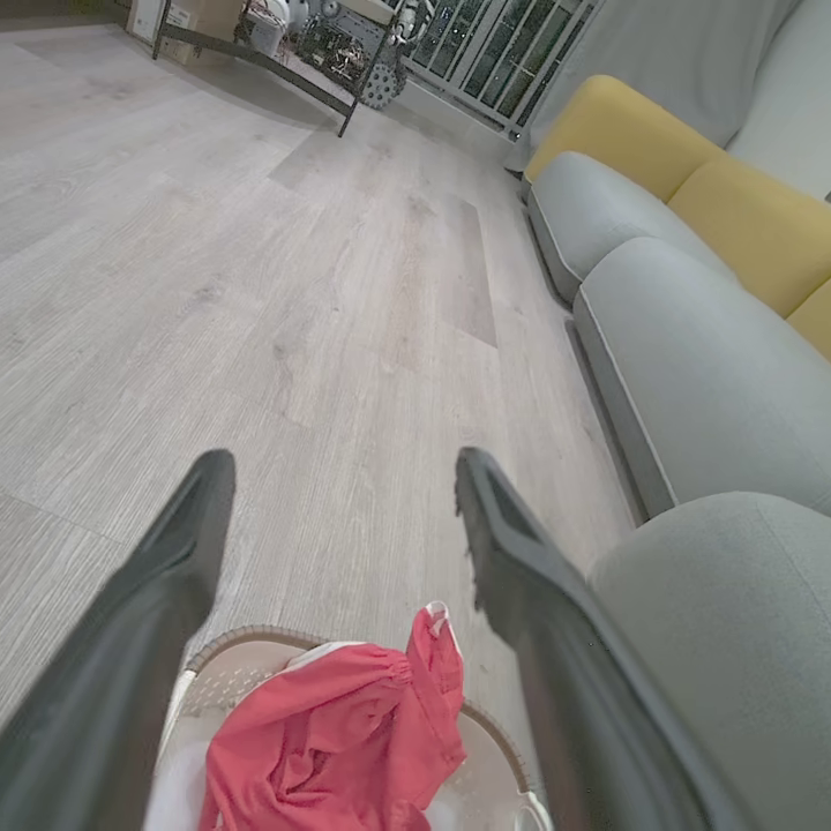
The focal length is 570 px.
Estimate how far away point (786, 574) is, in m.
0.541
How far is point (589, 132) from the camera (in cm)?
275.3
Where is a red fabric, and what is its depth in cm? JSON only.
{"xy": [335, 748], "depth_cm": 43.0}
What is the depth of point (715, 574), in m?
0.588
